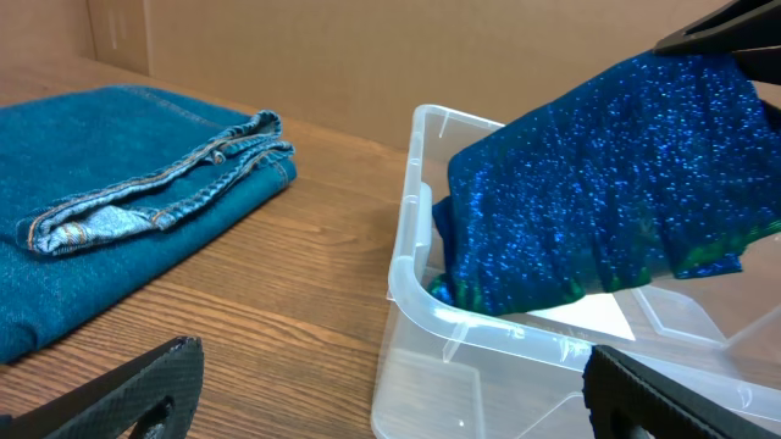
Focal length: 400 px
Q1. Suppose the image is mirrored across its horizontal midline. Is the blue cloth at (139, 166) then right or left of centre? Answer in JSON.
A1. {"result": "left"}

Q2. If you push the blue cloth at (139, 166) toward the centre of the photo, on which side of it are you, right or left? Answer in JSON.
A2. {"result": "left"}

